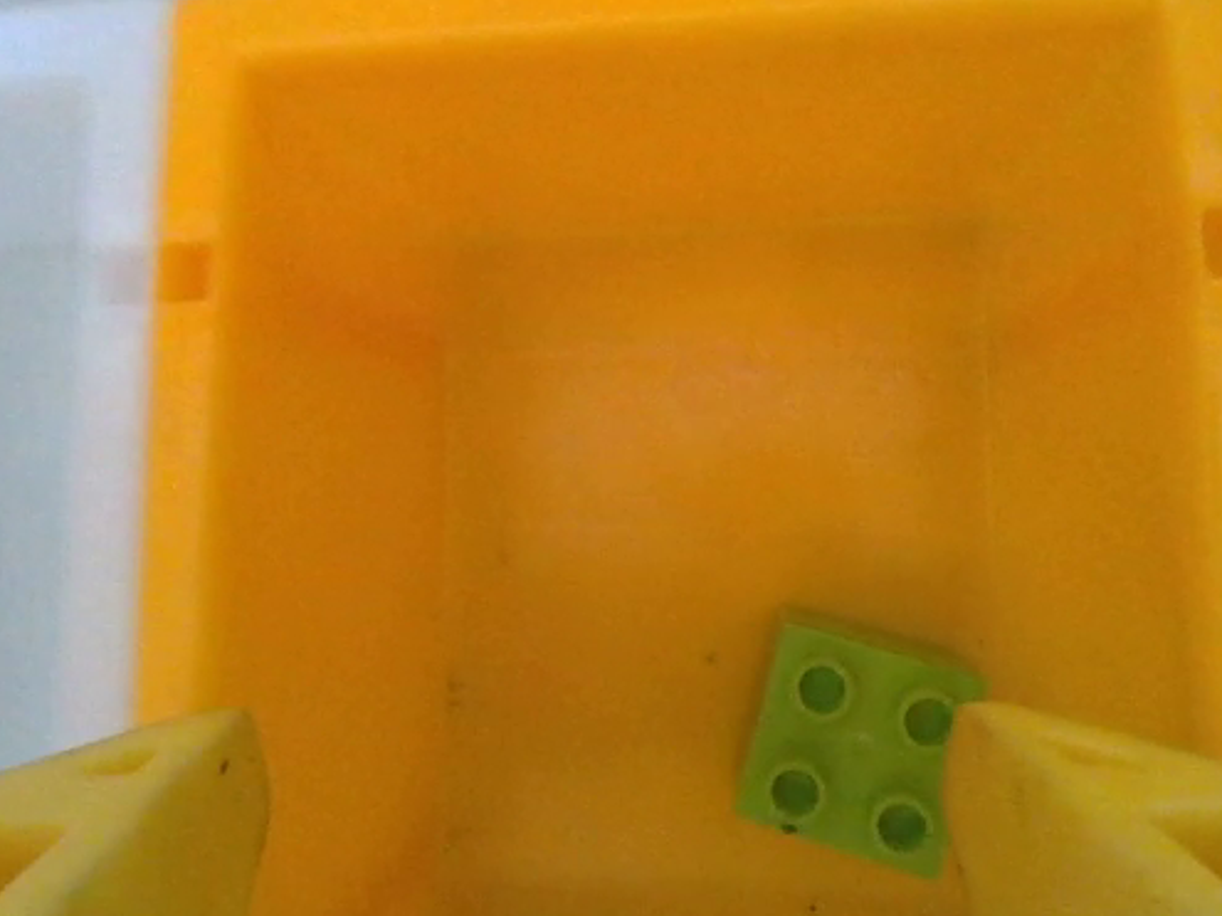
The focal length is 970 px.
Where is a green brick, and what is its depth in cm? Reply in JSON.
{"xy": [855, 746], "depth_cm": 14.8}
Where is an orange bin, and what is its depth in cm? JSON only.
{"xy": [302, 416], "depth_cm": 12.7}
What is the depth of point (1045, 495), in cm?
13.9
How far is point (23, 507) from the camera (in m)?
0.198
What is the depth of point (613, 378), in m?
0.178
